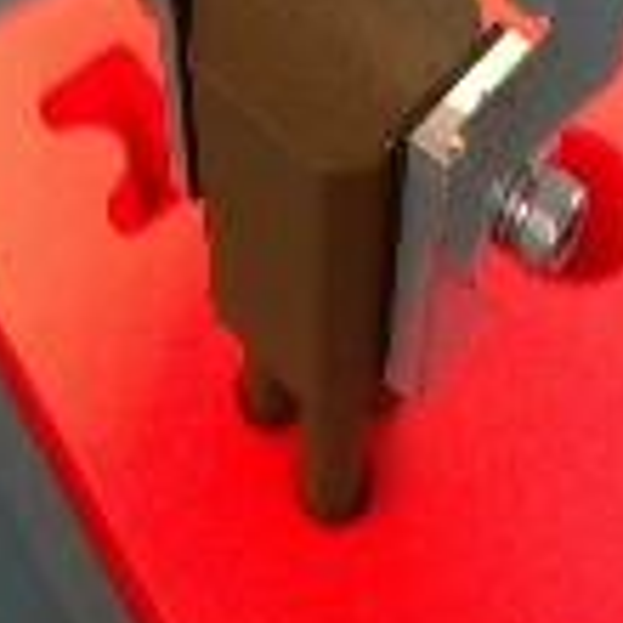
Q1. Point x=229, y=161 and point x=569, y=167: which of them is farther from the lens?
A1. point x=569, y=167

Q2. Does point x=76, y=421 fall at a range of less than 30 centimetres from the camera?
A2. yes

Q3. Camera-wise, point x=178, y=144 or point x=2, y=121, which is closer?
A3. point x=178, y=144

